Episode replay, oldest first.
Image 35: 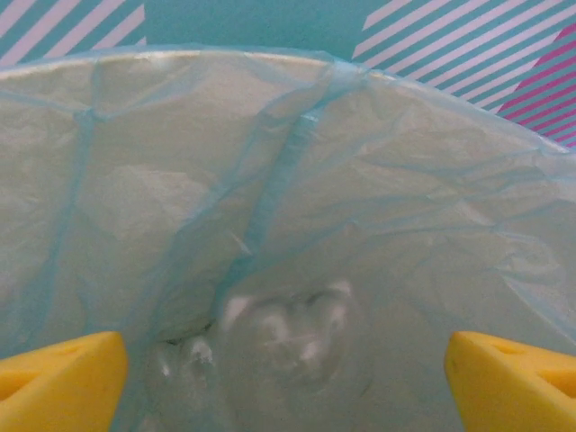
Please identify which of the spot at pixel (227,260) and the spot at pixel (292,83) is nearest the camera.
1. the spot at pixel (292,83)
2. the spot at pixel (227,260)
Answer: 1
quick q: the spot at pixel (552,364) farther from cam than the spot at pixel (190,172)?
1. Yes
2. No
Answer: 2
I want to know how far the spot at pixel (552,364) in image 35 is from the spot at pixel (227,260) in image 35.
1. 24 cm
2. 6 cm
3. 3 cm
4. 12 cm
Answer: 4
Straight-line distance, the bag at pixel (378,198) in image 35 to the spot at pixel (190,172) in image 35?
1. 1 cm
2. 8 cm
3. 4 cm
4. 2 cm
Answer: 2
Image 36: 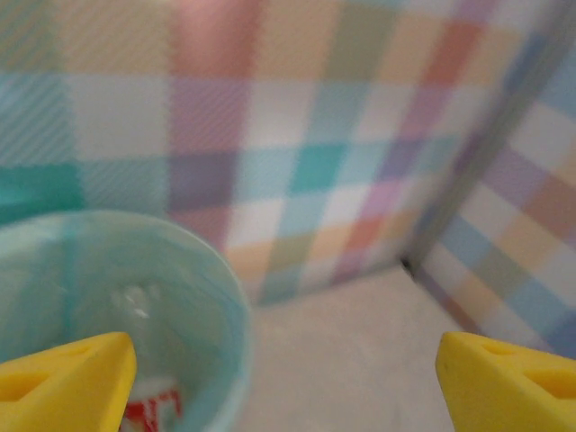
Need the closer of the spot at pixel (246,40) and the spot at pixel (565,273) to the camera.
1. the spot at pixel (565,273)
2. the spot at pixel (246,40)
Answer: 2
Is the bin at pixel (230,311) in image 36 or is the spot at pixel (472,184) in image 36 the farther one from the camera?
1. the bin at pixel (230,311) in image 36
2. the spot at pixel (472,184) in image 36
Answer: 2
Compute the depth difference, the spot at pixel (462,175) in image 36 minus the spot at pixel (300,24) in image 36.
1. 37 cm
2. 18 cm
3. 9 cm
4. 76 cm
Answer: 1
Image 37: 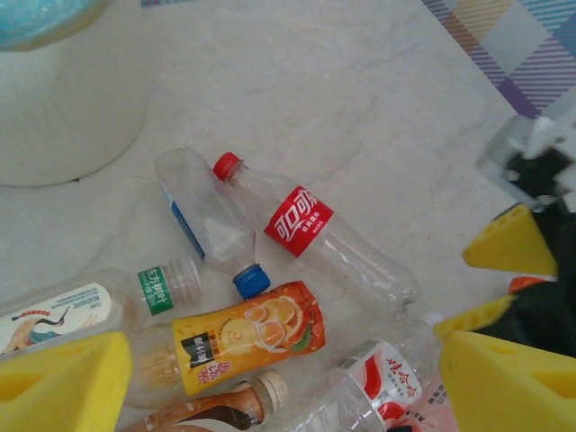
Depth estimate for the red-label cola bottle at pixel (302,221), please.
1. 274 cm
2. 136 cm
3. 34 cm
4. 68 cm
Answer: 3
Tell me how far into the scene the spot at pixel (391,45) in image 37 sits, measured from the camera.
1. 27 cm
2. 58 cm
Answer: 2
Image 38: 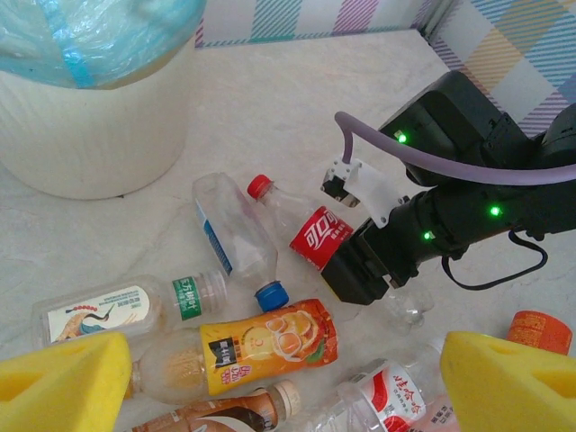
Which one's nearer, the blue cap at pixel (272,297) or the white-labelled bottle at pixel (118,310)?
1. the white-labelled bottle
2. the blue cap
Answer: 1
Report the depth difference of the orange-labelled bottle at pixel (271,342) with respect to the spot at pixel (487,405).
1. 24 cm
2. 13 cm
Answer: 1
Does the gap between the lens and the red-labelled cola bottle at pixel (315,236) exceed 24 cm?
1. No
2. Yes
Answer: 2
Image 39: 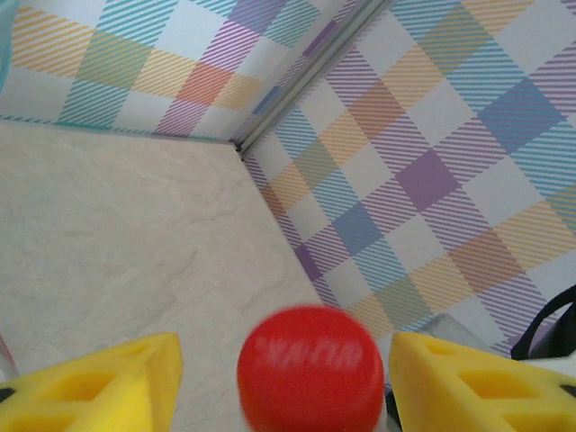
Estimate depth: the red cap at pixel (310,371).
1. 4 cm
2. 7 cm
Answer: 2
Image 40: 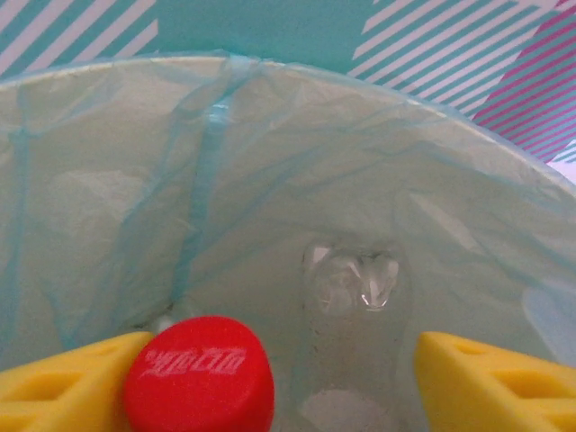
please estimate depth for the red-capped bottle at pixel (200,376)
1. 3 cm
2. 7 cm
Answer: 2
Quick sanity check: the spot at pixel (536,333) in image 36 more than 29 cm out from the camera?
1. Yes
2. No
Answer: 1
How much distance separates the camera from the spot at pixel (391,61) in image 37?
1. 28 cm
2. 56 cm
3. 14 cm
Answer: 2
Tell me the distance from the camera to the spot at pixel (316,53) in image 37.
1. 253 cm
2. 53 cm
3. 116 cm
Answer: 2
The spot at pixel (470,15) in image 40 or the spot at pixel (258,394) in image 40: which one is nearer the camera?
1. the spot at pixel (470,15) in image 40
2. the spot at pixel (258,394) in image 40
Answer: 2
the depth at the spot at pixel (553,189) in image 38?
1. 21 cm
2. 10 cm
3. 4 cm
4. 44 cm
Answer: 1
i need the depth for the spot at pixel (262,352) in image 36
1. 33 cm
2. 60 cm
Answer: 2
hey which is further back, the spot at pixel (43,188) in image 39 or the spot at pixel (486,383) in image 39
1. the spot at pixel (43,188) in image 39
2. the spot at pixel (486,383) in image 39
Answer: 1
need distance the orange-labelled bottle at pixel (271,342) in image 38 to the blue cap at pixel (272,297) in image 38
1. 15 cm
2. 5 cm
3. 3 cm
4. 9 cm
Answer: 2
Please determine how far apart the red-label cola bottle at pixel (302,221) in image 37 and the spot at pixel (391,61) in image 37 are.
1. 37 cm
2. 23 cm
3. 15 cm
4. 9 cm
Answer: 1
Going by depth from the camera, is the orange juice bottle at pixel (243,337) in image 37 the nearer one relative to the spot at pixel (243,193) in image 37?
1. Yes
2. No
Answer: 1
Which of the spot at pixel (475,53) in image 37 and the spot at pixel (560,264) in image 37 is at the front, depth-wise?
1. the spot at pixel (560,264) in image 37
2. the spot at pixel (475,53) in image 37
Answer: 1
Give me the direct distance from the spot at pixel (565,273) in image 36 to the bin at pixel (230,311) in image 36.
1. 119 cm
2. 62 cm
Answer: 2
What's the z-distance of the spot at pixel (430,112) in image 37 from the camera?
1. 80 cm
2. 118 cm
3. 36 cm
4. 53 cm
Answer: 4
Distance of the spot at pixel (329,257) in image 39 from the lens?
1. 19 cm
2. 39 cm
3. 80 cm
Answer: 3
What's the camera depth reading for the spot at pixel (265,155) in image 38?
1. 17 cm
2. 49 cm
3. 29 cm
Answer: 2
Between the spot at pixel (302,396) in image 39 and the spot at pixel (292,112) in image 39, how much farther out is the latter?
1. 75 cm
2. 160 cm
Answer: 1
